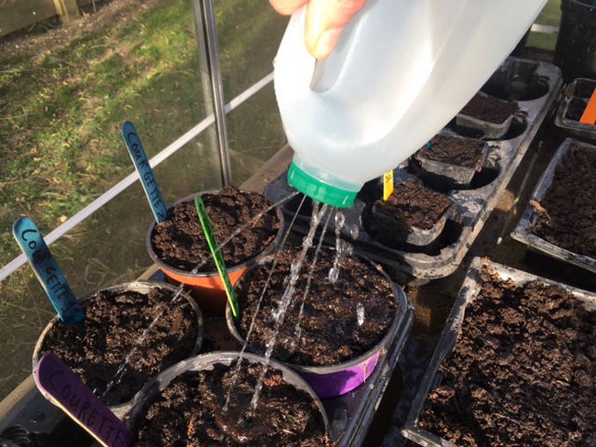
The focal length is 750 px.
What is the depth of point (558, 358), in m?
0.52
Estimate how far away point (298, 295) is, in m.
0.50
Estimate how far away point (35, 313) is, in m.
0.72
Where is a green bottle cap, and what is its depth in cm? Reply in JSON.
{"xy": [319, 189], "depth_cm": 42.0}
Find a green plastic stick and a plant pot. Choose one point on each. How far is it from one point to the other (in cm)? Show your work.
Green plastic stick: pixel (216, 255), depth ~ 44.9 cm
Plant pot: pixel (323, 320), depth ~ 48.4 cm
Difference across the image ~ 7.8 cm
Depth difference = 48.4 - 44.9 = 3.5 cm
Total distance = sqrt(difference across the image**2 + depth difference**2) = sqrt(7.8**2 + 3.5**2) = 8.5 cm
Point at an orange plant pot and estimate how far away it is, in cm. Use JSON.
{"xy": [209, 280], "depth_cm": 51.3}
